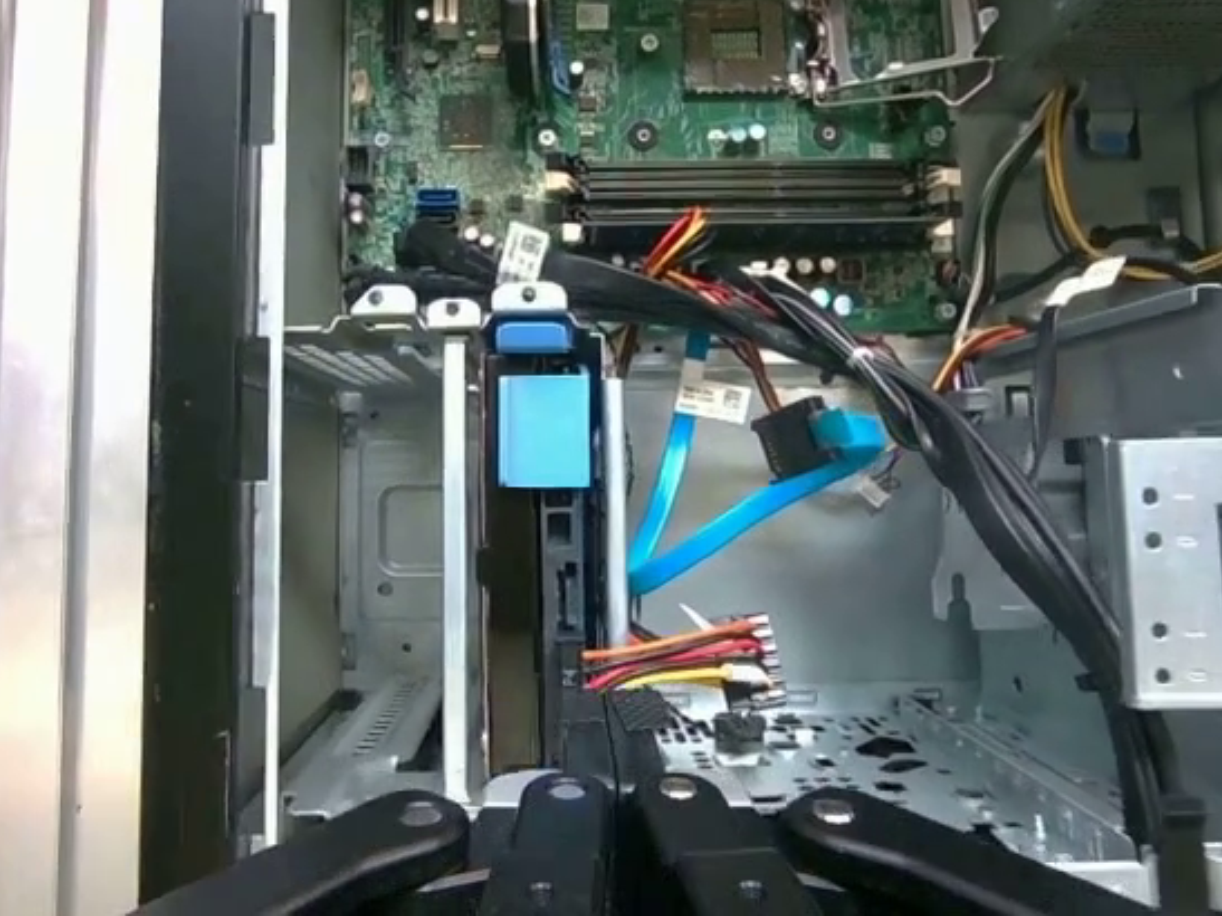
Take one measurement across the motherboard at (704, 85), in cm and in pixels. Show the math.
Physical size ≈ 23.6 cm
Edges: (348, 82), (942, 88)
Apparent size = sqrt((942 - 348)^2 + (88 - 82)^2) = 594 px
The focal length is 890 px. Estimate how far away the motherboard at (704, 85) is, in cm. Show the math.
Depth = focal length * physical size / apparent size = 890 * 23.6 / 594 = 35.4 cm
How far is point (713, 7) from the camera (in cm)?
36.2
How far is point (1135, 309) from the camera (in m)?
0.238
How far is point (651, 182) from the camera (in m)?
0.350
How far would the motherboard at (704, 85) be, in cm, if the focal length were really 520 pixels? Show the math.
Depth = focal length * physical size / apparent size = 520 * 23.6 / 594 = 20.7 cm
